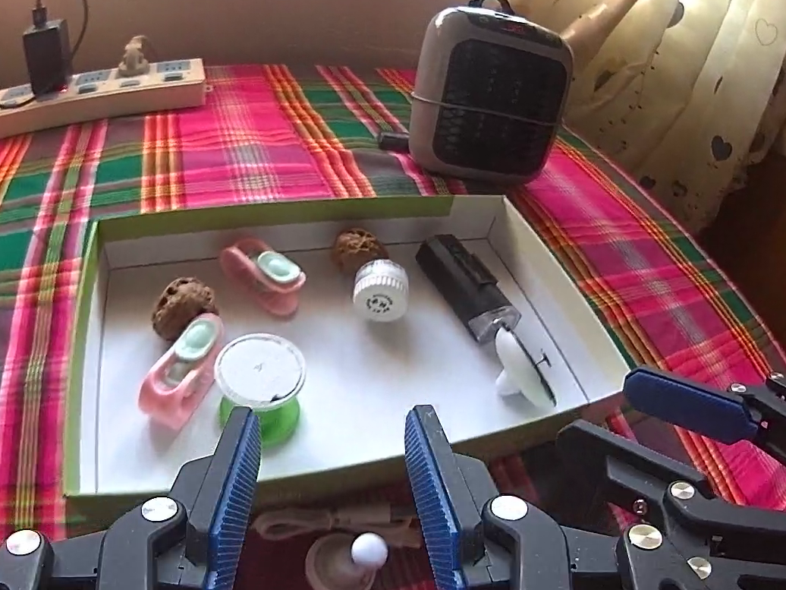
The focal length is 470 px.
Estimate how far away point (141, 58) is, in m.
0.39
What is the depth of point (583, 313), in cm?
21.6
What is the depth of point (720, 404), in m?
0.12
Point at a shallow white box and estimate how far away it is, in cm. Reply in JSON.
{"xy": [366, 374], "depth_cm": 21.3}
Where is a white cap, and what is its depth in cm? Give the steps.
Location: (383, 285)
Opposite edges: (378, 321), (383, 259)
Apparent span = √((383 − 378)² + (321 − 259)²) = 62 px
Actual span ≈ 3.1 cm
Depth = focal length × actual span ÷ apparent span = 470 × 3.1 ÷ 62 = 23.5 cm
